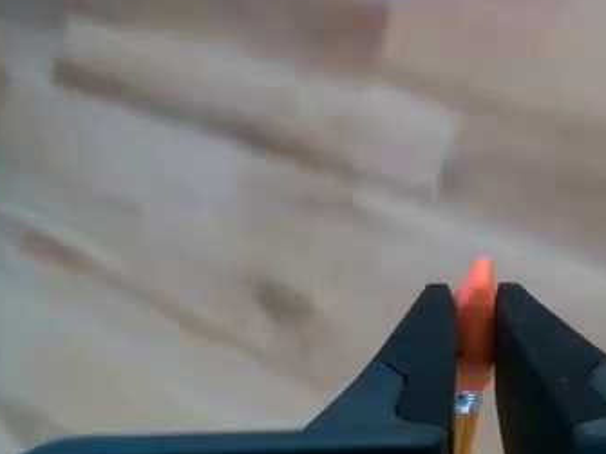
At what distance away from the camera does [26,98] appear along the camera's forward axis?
0.42 metres

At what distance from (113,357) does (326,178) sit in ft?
0.54

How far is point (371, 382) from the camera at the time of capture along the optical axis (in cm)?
6.9

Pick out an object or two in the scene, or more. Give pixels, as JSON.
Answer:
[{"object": "orange pencil", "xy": [476, 286]}]

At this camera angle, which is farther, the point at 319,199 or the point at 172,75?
the point at 172,75

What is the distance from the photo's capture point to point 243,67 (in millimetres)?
316

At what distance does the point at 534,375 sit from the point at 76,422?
34.3 cm

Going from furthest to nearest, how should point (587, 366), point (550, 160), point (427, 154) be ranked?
point (427, 154) → point (550, 160) → point (587, 366)

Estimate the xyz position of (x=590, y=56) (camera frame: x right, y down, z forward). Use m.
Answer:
(0.113, -0.068, 0.214)

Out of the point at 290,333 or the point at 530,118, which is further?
the point at 290,333

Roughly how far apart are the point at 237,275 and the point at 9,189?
19.8 cm

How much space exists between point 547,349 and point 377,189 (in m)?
0.19

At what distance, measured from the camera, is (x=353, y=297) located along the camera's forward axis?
26.6cm

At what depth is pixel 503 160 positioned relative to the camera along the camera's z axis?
9.10 inches

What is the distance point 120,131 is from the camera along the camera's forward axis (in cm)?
36.5

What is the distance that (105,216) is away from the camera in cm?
36.5

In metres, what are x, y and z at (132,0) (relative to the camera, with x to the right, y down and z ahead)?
(-0.098, -0.134, 0.370)

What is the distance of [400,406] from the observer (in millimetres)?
63
